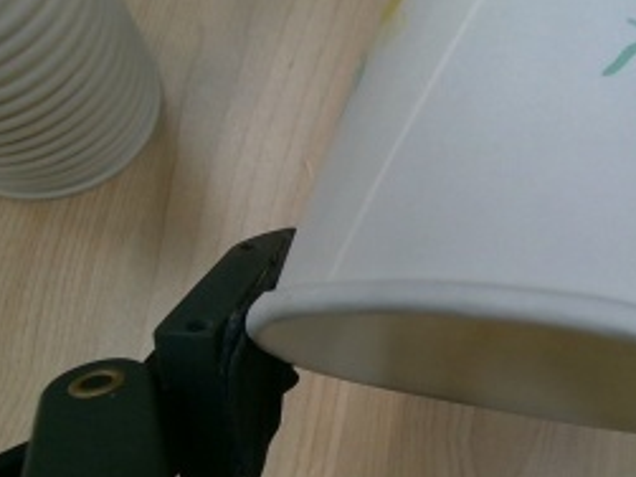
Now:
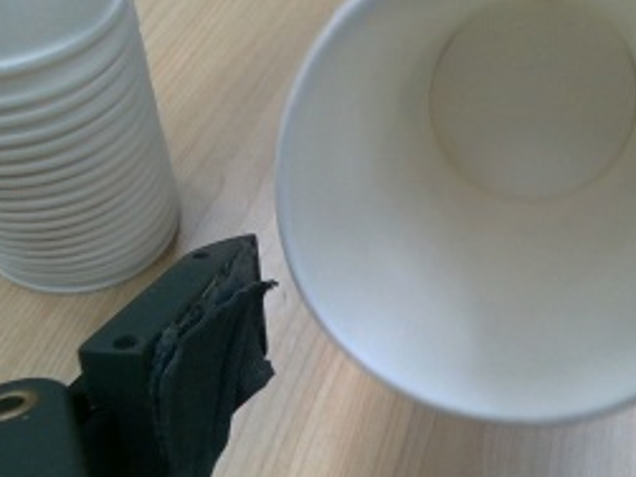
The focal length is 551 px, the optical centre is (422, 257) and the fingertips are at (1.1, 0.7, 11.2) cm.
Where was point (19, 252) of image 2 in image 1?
out of view
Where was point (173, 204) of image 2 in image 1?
[151, 70]
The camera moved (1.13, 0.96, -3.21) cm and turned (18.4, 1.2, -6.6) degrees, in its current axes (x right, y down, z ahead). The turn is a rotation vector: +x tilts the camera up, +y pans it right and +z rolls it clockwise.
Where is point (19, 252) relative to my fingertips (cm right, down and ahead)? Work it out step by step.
In image 1: out of view, so can't triangulate
Depth ≈ 17.9 cm
Right of the camera ≈ -13.3 cm
Down from the camera ≈ -0.2 cm
From the fingertips = (right, down, depth) − fingertips = (-13.3, -0.2, 17.9) − (1.1, 0.7, 11.2) = (-14.4, -0.9, 6.7) cm
Would the fingertips close on that exact spot? no
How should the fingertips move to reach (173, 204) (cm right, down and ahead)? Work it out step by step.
In image 1: (151, 70)
Lens distortion: small
Without the rotation = (151, 70) rotated by (-18.4, -1.2, 6.6) degrees = (166, 224)
Parallax in y = 224 − 204 = 20 px
Pixels from centre = 224 − 257 = -33 px
Depth = (focal length × move down − pixels from centre × move ahead) / parallax = (551 × 0.96 − (-33) × (-3.21)) / 20 = (528.96 − 105.93) / 20 = 423.03 / 20 = 21.2 cm
Right of the camera = (x − centre x) × depth / focal length = (173 − 422) × 21.2 / 551 = -9.6 cm
Down from the camera = (y − centre y) × depth / focal length = (204 − 257) × 21.2 / 551 = -2.0 cm
From the fingertips = (right, down, depth) − fingertips = (-9.6, -2.0, 21.2) − (1.1, 0.7, 11.2) = (-10.7, -2.7, 10.0) cm
Would the fingertips close on that exact spot? no
